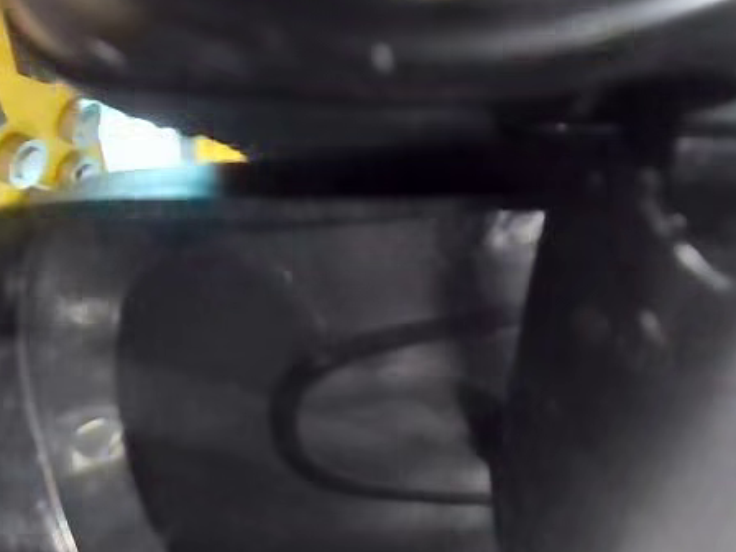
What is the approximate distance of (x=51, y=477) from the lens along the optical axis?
5.59 inches

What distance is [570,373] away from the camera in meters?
0.060

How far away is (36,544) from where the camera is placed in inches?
5.33

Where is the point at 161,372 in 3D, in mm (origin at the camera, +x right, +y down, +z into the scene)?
(-55, 26, 140)

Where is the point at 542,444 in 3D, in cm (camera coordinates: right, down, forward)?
(2.4, 2.3, 6.6)

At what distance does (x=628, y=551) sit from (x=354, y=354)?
0.267 feet

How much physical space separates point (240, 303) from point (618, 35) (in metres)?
0.105

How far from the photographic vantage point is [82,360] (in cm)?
13.7

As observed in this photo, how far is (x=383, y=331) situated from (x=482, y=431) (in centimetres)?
4.1

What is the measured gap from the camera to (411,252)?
0.115 m

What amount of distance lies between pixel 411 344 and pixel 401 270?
0.021 m

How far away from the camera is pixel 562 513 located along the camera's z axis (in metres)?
0.064

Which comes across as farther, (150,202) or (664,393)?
(150,202)

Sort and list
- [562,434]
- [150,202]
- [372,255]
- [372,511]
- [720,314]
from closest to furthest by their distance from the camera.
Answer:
[720,314] < [562,434] < [150,202] < [372,255] < [372,511]

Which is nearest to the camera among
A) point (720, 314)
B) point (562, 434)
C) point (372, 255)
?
point (720, 314)

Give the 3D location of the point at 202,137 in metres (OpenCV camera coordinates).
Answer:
(-0.022, -0.018, 0.067)

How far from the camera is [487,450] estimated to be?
136 millimetres

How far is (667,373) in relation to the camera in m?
0.047

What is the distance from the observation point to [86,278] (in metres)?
0.127

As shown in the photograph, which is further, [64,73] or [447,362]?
[447,362]

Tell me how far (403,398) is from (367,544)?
0.189 ft

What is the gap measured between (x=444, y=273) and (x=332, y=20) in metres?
0.077

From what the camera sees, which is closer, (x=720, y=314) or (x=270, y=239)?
(x=720, y=314)
